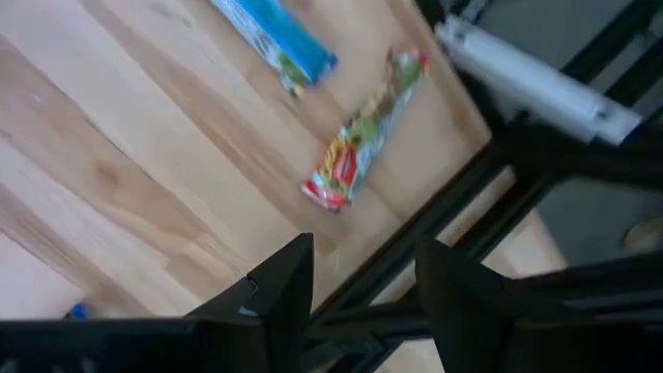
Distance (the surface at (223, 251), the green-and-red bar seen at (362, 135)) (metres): 0.13
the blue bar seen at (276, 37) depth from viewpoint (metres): 0.21
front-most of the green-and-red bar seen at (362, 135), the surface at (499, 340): surface at (499, 340)
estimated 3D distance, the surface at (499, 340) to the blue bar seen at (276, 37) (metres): 0.20
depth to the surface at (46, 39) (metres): 0.19
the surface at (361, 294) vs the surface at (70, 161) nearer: surface at (70, 161)
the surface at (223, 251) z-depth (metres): 0.25
